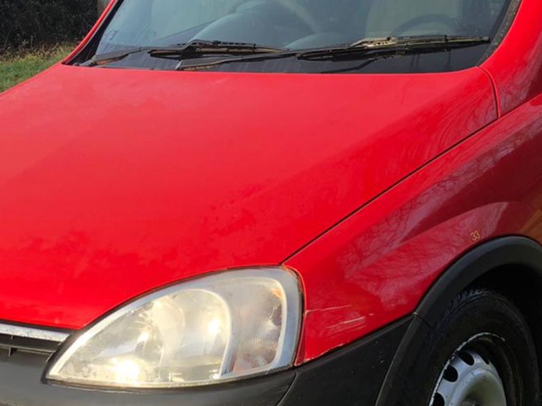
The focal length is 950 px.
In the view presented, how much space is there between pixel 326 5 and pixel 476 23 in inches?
20.6

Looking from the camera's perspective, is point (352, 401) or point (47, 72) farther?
point (47, 72)

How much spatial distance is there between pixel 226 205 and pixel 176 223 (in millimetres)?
117

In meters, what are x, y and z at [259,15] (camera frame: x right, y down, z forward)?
(-0.04, -0.59, 2.97)

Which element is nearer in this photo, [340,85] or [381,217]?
[381,217]

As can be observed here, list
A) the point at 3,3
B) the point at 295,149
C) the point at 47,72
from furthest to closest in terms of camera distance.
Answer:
the point at 3,3, the point at 47,72, the point at 295,149

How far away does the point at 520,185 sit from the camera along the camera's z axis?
234 centimetres

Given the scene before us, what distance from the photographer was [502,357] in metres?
2.43

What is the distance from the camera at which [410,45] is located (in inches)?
101

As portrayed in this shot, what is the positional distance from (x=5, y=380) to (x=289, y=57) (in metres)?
1.27

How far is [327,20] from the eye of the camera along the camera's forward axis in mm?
2835

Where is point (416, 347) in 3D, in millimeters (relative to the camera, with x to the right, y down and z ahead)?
(306, 306, 2022)

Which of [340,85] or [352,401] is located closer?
[352,401]

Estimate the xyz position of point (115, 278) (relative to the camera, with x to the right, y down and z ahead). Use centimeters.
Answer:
(-32, 15, 192)

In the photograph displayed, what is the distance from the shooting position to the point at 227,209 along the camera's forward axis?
204 centimetres

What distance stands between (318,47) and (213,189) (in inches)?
30.8

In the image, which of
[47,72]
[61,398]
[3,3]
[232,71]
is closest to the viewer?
[61,398]

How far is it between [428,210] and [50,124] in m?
1.14

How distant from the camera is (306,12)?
9.50ft

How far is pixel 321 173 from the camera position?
6.87 feet

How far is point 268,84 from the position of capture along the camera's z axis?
2.58 meters

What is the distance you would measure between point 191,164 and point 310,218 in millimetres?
387

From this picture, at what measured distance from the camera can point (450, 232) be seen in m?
2.14
